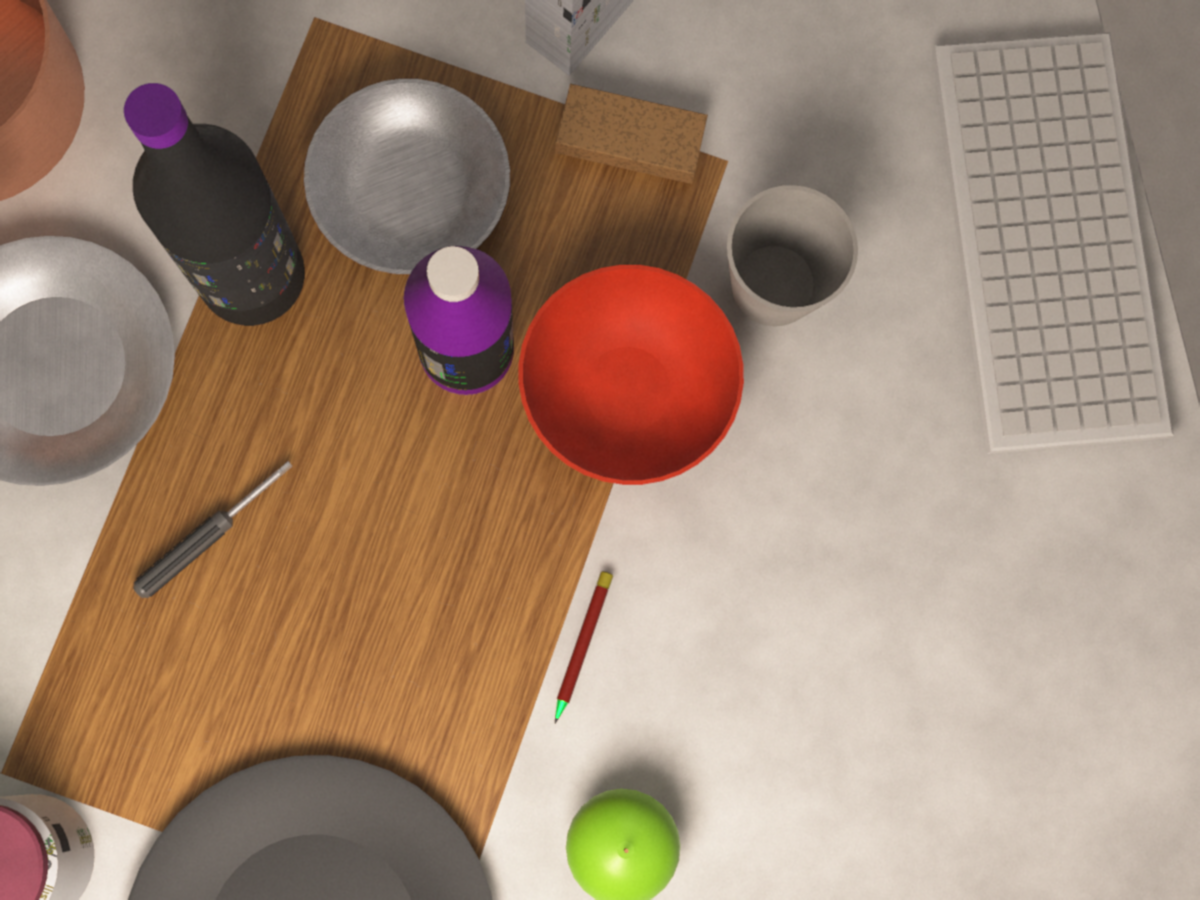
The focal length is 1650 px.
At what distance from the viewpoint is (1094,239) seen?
117.3 centimetres

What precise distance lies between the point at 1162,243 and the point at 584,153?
42.08 inches

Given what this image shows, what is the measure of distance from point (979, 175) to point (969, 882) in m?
0.492

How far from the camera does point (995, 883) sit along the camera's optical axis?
110.6 cm

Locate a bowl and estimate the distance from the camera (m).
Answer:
(405,174), 1.176 m

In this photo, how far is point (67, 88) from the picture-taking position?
1.138 metres

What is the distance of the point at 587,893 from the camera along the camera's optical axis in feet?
3.470

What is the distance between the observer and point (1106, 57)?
1.202 meters

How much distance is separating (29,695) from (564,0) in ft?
1.912

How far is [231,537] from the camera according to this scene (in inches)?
44.45

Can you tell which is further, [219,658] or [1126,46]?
[1126,46]

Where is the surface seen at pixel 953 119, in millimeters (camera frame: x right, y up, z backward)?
(254, 237, -1189)

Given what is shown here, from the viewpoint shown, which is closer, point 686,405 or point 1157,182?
point 686,405

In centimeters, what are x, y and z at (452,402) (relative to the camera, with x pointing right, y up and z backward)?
(-10.3, 3.3, -115.2)

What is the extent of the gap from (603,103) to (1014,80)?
0.298 meters

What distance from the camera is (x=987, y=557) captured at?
114.6 centimetres

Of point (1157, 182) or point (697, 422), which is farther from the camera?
point (1157, 182)

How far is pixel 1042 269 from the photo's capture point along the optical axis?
1167 millimetres
